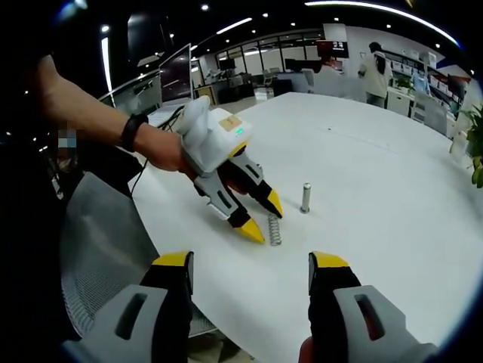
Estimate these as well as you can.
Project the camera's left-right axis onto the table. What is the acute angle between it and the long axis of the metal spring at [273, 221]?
88 deg
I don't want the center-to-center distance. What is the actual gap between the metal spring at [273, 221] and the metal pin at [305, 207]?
1.5 inches
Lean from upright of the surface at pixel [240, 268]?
90 deg
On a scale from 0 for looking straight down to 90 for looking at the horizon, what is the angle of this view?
51 deg
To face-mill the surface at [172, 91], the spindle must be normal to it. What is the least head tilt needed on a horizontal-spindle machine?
13 deg
